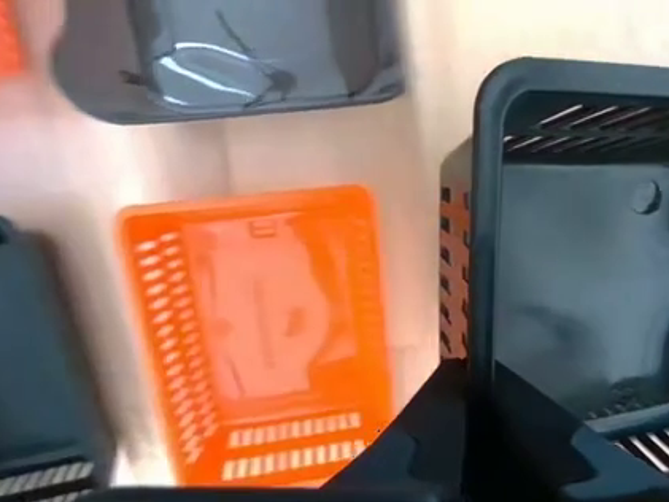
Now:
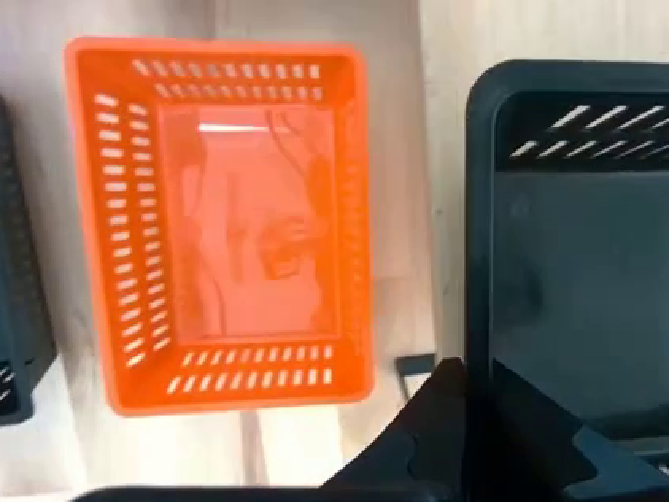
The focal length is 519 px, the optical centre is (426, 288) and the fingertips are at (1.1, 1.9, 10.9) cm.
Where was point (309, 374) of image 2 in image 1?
[342, 444]
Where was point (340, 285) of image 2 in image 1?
[361, 361]
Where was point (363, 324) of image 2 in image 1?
[383, 393]
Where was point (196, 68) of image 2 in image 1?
[224, 210]
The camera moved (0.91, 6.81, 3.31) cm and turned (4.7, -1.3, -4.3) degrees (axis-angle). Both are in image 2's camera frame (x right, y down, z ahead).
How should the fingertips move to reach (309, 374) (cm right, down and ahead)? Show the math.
Same point in image 1: (342, 444)
Lens distortion: small
Corrected for the turn = (342, 444) rotated by (-4.7, 1.3, 4.3) degrees = (339, 484)
Shift in y = 484 - 374 = 110 px
Pixels from centre = 484 - 288 = 196 px
Depth = (focal length × move down - pixels from centre × move ahead) / shift = (519 × 6.81 - 196 × 3.31) / 110 = (3534.39 - 648.76) / 110 = 2885.63 / 110 = 26.2 cm
Right of the camera = (x - centre x) × depth / focal length = (309 - 426) × 26.2 / 519 = -5.9 cm
Down from the camera = (y - centre y) × depth / focal length = (374 - 288) × 26.2 / 519 = 4.3 cm
From the fingertips = (right, down, depth) - fingertips = (-5.9, 4.3, 26.2) - (1.1, 1.9, 10.9) = (-7.0, 2.4, 15.3) cm
Between the fingers? no
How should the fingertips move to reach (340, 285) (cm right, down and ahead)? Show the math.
Same point in image 1: (361, 361)
Lens distortion: small
Corrected for the turn = (361, 361) rotated by (-4.7, 1.3, 4.3) degrees = (365, 400)
Shift in y = 400 - 285 = 115 px
Pixels from centre = 400 - 288 = 112 px
Depth = (focal length × move down - pixels from centre × move ahead) / shift = (519 × 6.81 - 112 × 3.31) / 115 = (3534.39 - 370.72) / 115 = 3163.67 / 115 = 27.5 cm
Right of the camera = (x - centre x) × depth / focal length = (340 - 426) × 27.5 / 519 = -4.6 cm
Down from the camera = (y - centre y) × depth / focal length = (285 - 288) × 27.5 / 519 = -0.2 cm
From the fingertips = (right, down, depth) - fingertips = (-4.6, -0.2, 27.5) - (1.1, 1.9, 10.9) = (-5.7, -2.1, 16.6) cm
Between the fingers? no
